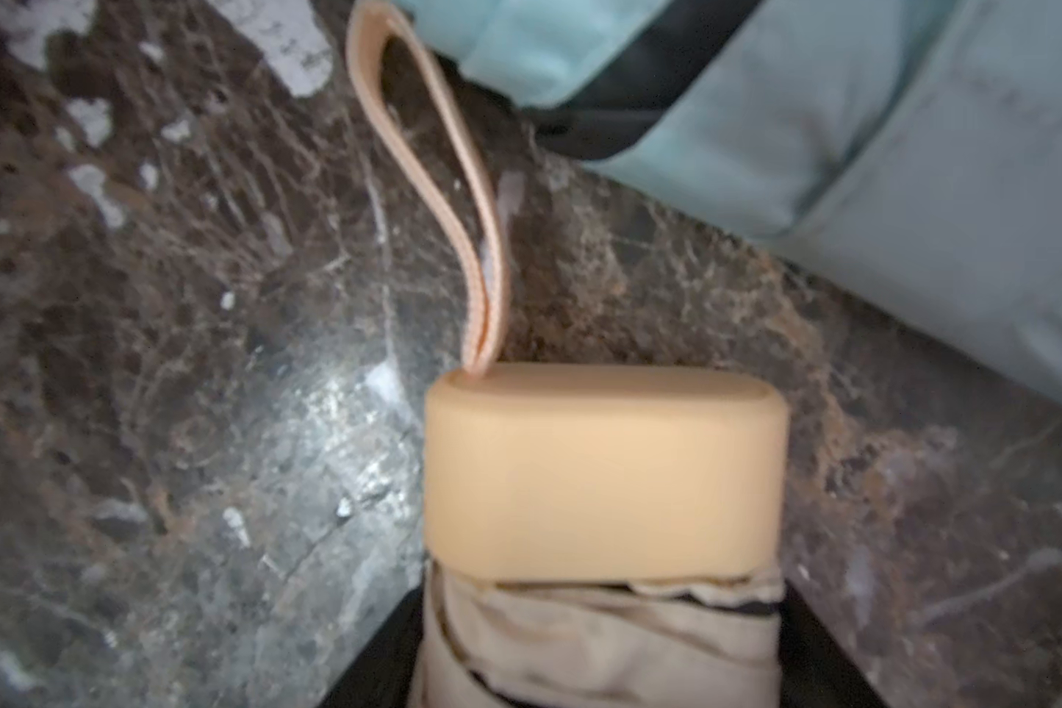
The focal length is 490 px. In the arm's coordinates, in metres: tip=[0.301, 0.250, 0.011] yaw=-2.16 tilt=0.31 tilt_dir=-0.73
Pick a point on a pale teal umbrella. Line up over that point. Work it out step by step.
Pale teal umbrella: at (939, 124)
Spot straight below the gripper: (596, 607)
Offset right in the picture: about 0.031 m
Offset up in the picture: about 0.077 m
Picture right, in the arm's axes = (cos(yaw), sin(yaw)) = (cos(-2.16), sin(-2.16)) = (-0.556, -0.831)
Picture up, in the arm's axes = (-sin(yaw), cos(yaw)) = (0.831, -0.556)
Move = offset right * picture right + offset up * picture up = 0.031 * (-0.556, -0.831) + 0.077 * (0.831, -0.556) = (0.047, -0.069) m
Goal = tip + move = (0.301, 0.250) + (0.047, -0.069) = (0.348, 0.181) m
Length of the move = sqrt(0.047^2 + (-0.069)^2) = 0.083 m
Already lined up (within 0.02 m)? 0.083 >= 0.02, so no
